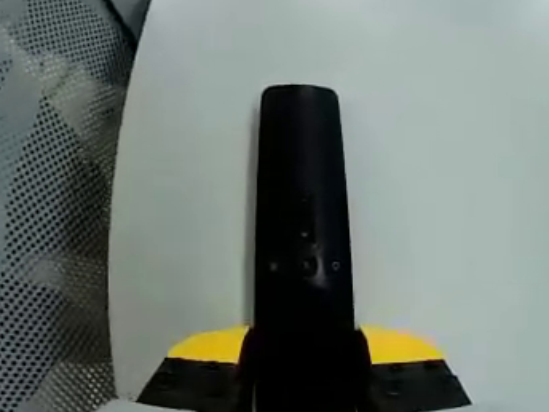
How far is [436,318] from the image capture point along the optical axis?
0.125 metres

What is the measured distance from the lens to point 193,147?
0.527 feet

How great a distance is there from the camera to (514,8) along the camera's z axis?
0.607 ft

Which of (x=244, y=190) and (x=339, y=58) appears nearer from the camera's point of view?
(x=244, y=190)

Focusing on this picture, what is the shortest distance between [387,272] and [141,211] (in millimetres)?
113

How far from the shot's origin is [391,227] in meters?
0.141

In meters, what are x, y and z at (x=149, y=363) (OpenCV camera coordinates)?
(-0.055, 0.068, 0.127)

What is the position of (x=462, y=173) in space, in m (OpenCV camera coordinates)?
(0.091, -0.015, 0.145)

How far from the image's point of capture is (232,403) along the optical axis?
7.2cm

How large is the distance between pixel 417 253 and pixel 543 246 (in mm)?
72

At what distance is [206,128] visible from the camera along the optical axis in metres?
0.164

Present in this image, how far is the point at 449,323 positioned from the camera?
0.407 feet

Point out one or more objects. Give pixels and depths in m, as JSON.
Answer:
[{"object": "remote control", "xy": [304, 257], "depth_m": 0.125}]

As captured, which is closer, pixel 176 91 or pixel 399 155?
pixel 399 155

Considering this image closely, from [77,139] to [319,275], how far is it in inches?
5.93

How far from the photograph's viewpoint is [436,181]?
5.74 inches

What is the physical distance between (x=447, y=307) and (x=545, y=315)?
0.057 metres
